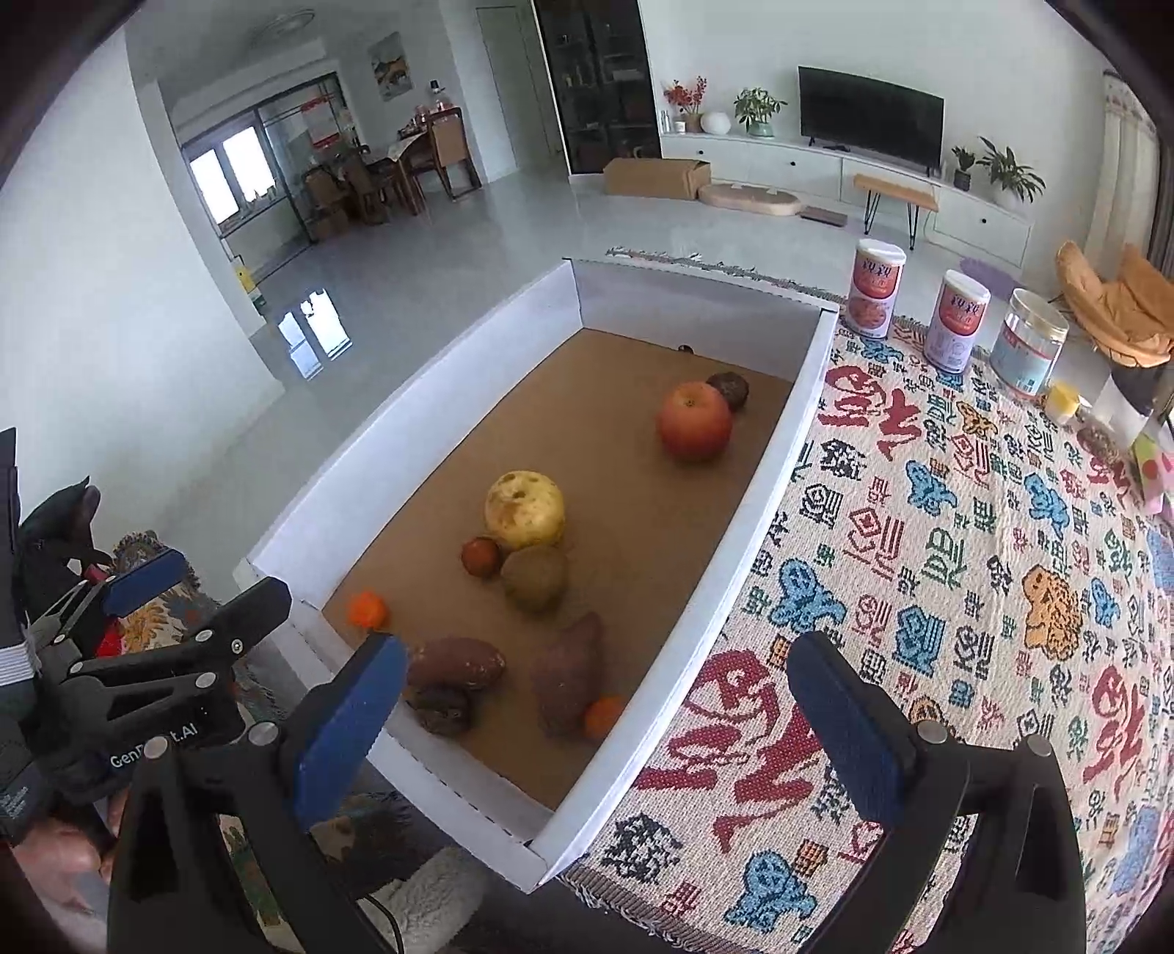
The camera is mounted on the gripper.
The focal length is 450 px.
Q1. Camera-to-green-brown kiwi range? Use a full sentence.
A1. The distance from the camera to the green-brown kiwi is 306 millimeters.

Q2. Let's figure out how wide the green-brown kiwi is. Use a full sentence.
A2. For the green-brown kiwi, the width is 46 millimeters.

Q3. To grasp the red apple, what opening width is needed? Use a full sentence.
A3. From the image, the width of the red apple is estimated at 63 millimeters.

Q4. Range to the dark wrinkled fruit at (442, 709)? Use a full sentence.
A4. The z-distance from the camera to the dark wrinkled fruit at (442, 709) is 265 millimeters.

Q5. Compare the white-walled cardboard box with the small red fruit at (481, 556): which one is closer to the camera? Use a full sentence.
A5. From the camera's viewpoint, the closer of the white-walled cardboard box and the small red fruit at (481, 556) is the white-walled cardboard box.

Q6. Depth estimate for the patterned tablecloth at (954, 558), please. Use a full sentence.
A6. The distance from the camera to the patterned tablecloth comes out to 291 millimeters.

